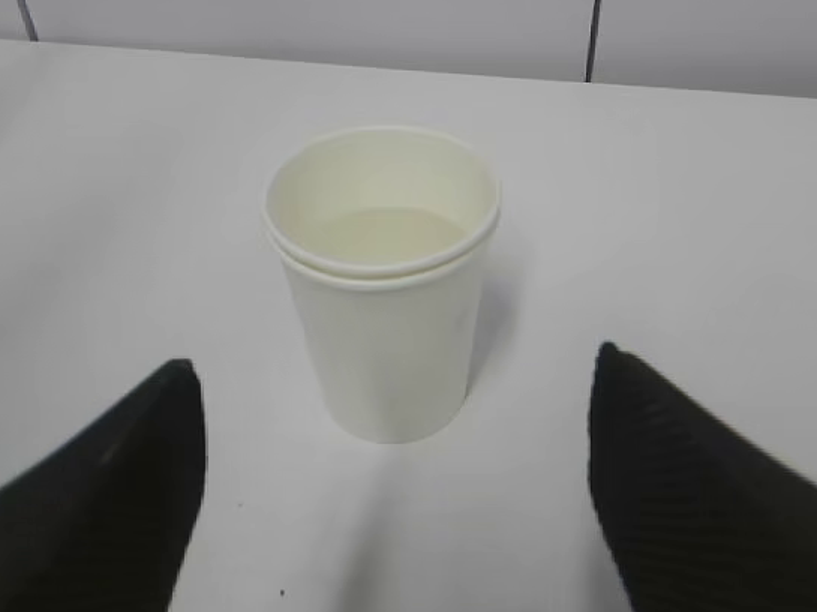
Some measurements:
From end to end, how long is the cup @ (381, 215)? Give it in inches. Answer: 4.1 inches
